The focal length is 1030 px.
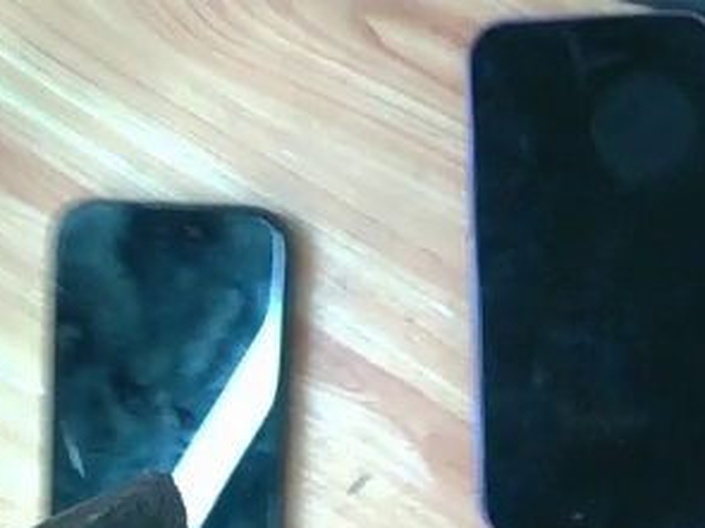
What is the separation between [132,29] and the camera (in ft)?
1.068

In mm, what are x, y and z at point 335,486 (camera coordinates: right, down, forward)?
(-4, 65, 300)

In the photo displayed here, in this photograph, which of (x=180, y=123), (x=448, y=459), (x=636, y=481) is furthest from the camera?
(x=180, y=123)

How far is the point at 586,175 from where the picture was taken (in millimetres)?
282

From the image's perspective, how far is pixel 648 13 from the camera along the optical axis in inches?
11.13

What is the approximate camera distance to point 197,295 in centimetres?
30.5

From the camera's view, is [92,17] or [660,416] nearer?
[660,416]

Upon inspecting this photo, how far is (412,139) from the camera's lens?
30.2cm

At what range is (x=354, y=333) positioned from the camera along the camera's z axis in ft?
0.990

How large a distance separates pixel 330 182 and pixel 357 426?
0.233 feet

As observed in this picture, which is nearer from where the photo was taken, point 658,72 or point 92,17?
point 658,72

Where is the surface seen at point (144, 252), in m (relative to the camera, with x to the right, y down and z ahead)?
(-0.057, -0.002, 0.310)

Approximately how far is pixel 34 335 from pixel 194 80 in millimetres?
90

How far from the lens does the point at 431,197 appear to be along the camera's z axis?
0.300m

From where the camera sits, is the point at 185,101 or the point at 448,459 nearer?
the point at 448,459

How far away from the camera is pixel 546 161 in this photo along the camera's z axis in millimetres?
285

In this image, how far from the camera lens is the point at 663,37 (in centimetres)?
28.1

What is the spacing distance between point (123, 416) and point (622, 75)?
0.173 metres

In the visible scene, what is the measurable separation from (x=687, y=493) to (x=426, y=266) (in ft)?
0.321

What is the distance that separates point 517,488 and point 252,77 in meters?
0.142

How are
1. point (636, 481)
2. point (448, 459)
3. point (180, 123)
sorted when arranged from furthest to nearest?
point (180, 123) > point (448, 459) > point (636, 481)

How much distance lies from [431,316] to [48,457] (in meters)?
0.120

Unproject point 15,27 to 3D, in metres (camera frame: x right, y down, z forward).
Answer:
(-0.097, -0.069, 0.335)
